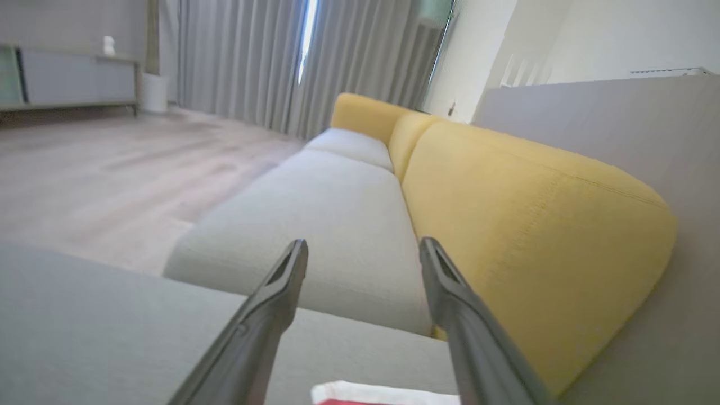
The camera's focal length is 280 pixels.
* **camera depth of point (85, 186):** 123.5 centimetres.
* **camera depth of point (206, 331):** 33.0 centimetres.
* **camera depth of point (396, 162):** 177.7 centimetres.
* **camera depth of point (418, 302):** 57.9 centimetres.
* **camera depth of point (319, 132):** 345.9 centimetres.
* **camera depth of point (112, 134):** 193.2 centimetres.
